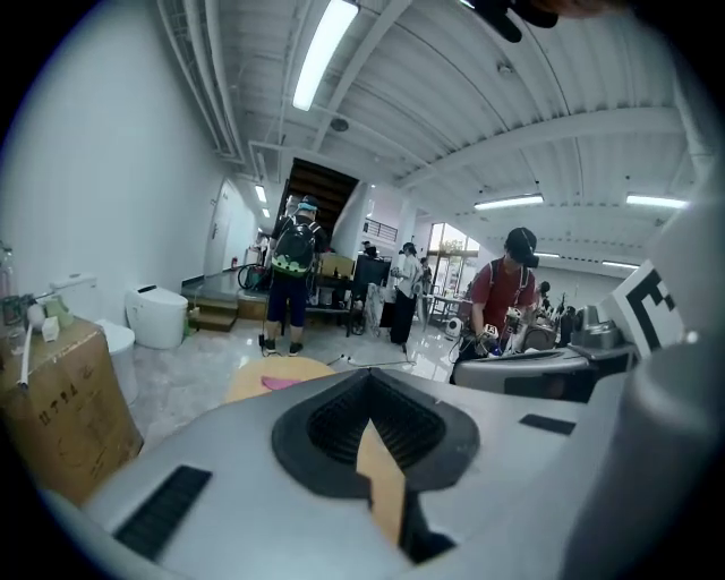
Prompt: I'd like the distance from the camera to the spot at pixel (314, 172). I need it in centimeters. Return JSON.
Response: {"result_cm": 272.7}

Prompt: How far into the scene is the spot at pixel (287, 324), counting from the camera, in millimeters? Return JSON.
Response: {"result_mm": 2316}

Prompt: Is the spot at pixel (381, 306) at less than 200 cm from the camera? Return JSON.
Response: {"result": false}

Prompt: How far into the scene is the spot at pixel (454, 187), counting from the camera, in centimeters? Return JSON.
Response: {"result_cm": 263.4}

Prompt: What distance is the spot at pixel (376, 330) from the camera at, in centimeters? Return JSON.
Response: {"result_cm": 262.6}

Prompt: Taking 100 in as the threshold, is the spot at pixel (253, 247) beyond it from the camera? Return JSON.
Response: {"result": true}

